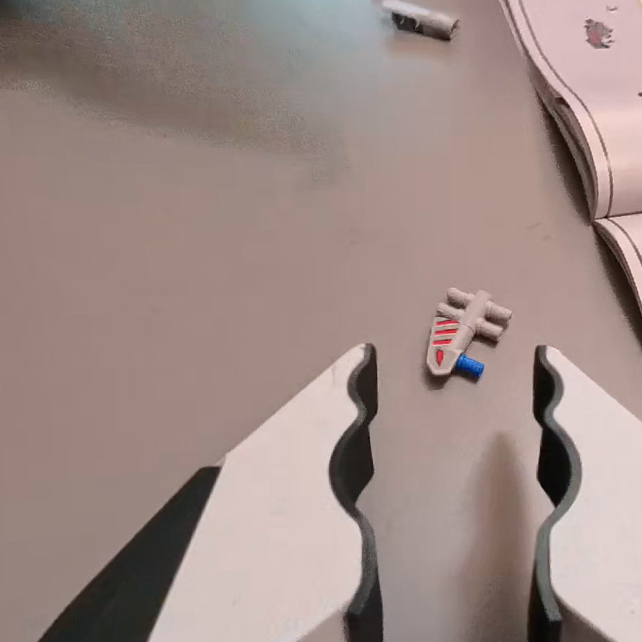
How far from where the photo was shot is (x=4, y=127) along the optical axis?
29.4 centimetres

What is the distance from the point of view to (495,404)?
174 mm

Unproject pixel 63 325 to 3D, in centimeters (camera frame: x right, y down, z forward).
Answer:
(-8.4, 0.5, 22.4)

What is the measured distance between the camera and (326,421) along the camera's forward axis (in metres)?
0.104

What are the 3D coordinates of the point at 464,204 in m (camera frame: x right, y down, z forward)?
(0.060, -0.045, 0.227)

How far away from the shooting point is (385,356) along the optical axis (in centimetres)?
19.3

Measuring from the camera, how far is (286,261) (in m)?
0.225

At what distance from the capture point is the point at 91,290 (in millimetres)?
231

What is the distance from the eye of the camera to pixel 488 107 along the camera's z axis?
259 millimetres

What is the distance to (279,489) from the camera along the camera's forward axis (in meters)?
0.088

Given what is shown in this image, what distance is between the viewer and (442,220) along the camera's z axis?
0.224m

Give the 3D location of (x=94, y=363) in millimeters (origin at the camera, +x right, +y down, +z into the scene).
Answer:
(-71, 18, 212)
